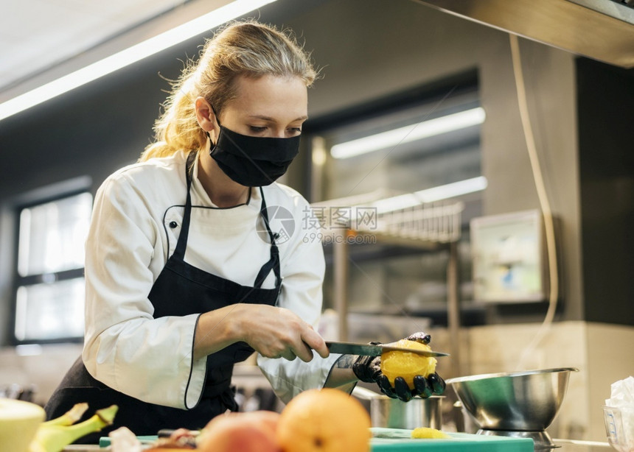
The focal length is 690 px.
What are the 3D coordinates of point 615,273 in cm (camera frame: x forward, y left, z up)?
(266, -116, -18)

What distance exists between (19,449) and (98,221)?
2.21 feet

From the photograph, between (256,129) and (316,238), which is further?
(316,238)

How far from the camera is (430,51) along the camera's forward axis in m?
3.13

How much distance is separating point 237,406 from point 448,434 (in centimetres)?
59

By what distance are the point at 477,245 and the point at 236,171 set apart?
1.71 m

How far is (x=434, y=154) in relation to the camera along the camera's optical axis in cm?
329

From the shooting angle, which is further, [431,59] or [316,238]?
[431,59]

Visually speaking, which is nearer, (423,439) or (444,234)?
(423,439)

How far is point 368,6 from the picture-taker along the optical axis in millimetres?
3076

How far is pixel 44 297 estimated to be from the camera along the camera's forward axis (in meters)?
2.53

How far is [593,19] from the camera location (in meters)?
1.25

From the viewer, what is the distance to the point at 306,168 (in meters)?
3.74

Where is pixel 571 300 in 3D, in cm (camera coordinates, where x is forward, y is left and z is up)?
(257, -95, -28)

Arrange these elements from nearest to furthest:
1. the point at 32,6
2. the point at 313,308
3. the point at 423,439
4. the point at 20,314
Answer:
the point at 423,439, the point at 32,6, the point at 313,308, the point at 20,314

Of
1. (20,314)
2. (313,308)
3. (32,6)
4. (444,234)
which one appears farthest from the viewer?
(444,234)

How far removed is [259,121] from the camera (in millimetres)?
1267

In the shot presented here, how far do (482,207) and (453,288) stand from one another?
41cm

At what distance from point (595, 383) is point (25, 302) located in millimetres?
1989

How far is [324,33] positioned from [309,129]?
4.21 ft

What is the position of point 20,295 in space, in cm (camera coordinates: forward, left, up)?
(212, 92, -22)

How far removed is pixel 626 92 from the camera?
113 inches

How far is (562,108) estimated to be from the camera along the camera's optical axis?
2.69m
